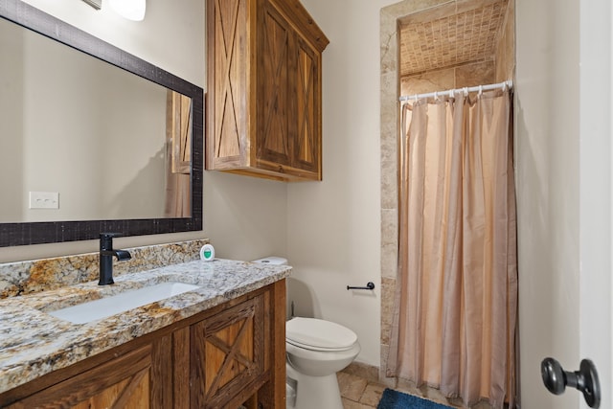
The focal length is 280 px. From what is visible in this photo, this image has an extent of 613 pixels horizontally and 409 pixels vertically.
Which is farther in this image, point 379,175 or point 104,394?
point 379,175

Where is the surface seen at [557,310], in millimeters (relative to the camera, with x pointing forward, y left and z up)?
(904, -819, -346)

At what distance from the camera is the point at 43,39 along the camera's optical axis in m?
0.96

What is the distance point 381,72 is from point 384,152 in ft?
1.86

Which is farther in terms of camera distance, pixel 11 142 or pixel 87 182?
pixel 87 182

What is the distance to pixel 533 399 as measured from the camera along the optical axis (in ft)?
4.17

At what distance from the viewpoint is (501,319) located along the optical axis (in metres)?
1.58

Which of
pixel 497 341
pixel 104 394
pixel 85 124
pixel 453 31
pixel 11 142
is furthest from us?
pixel 453 31

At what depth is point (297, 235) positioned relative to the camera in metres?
2.29

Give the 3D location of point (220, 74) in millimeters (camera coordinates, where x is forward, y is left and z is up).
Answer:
(1519, 469, 712)

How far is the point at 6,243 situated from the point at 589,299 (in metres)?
1.44

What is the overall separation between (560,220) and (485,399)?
54.9 inches

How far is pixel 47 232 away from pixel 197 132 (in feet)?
2.59

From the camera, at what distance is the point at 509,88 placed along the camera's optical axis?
164 cm

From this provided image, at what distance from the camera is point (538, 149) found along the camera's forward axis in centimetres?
118

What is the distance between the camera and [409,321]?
6.04 ft

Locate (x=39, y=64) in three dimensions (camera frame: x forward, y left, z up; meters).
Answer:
(0.96, 0.92, 0.48)

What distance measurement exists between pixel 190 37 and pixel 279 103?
564mm

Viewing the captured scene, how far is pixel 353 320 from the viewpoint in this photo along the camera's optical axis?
2.05m

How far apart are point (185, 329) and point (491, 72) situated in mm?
3270

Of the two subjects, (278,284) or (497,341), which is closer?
(278,284)

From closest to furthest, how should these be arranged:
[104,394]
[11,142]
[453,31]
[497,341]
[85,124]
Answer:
[104,394] → [11,142] → [85,124] → [497,341] → [453,31]

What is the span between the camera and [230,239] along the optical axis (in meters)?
1.74
